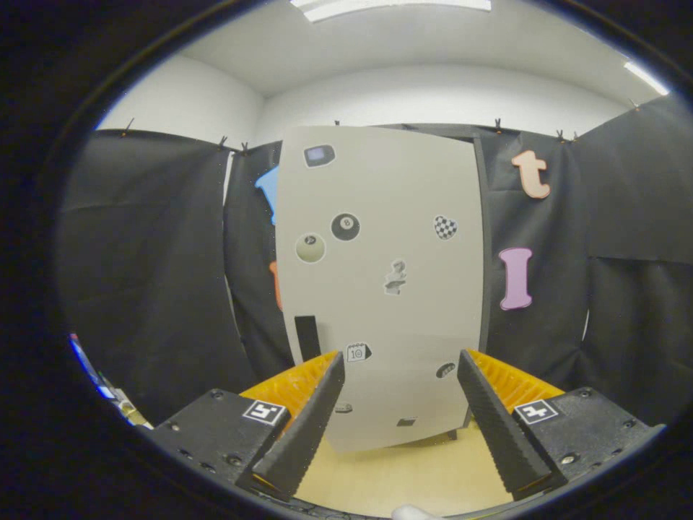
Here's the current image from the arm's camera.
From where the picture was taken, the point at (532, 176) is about 73 centimetres away.
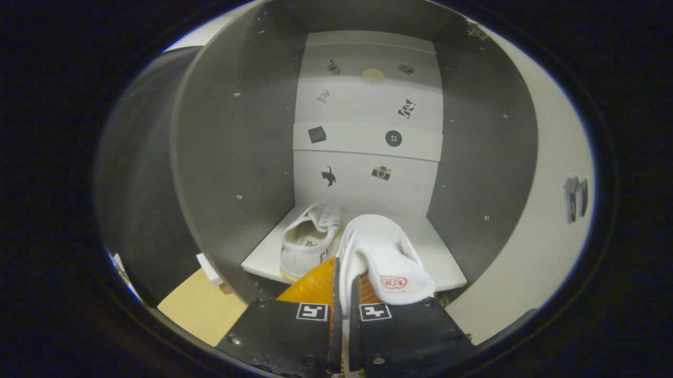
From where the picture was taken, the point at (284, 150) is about 33 centimetres away.
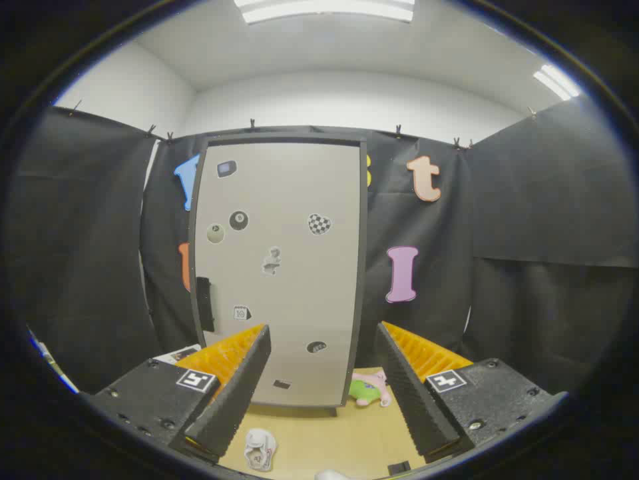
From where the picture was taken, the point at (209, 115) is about 110 centimetres away.
